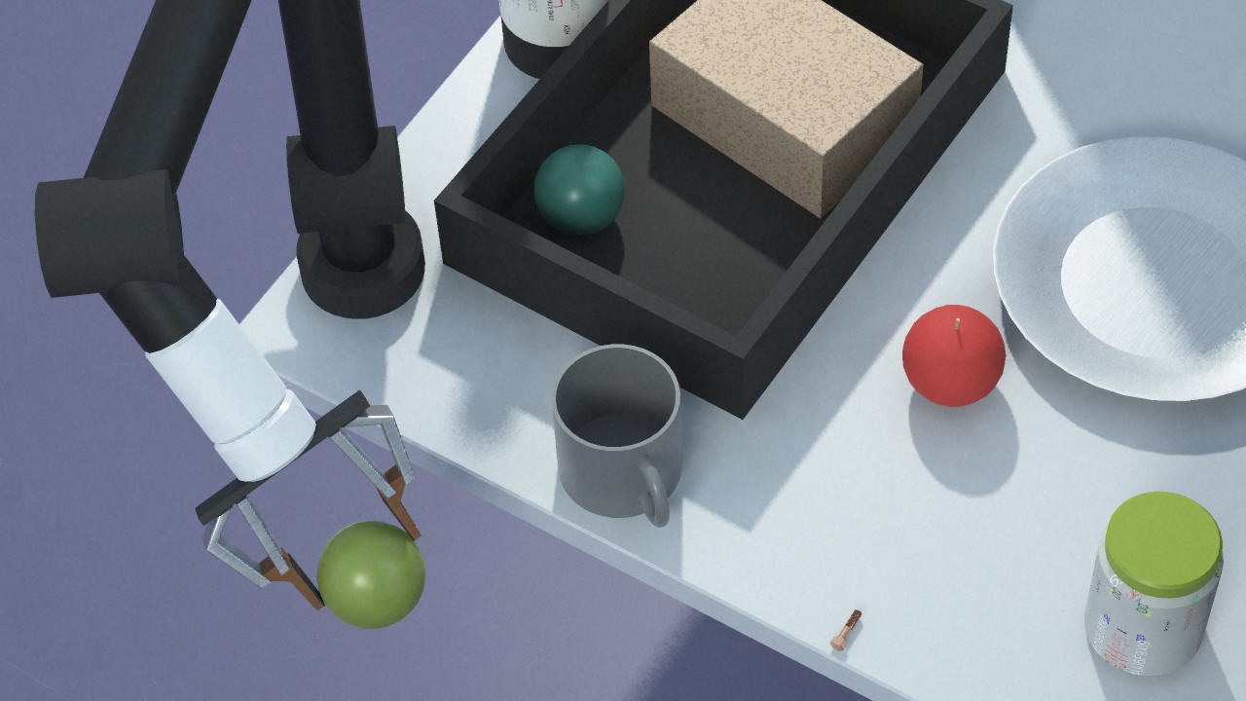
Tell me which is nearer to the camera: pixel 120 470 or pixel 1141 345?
pixel 1141 345

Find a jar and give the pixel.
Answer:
[1154, 583]

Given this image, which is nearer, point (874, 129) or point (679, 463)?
point (679, 463)

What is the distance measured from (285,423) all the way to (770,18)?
1.893 ft

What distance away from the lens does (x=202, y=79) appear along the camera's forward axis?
5.378 feet

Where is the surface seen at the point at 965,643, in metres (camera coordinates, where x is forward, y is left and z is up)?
(1.816, -0.227, -0.194)

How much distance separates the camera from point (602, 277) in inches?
75.06

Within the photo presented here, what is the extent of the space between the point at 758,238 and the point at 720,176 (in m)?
0.064

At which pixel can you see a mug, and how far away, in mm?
[618,415], 1925 mm

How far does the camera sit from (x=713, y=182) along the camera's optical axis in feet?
6.706

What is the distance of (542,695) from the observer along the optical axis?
8.609 feet

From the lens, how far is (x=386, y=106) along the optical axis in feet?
10.031

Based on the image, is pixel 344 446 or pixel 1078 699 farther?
pixel 1078 699

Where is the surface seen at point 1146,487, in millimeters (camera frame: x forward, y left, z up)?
(1881, -360, -94)

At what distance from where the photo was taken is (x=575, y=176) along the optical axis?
1.970 m

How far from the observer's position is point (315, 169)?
74.36 inches

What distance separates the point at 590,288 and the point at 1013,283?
1.006 ft

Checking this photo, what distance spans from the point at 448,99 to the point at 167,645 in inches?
31.69

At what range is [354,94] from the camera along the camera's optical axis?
1.854 metres
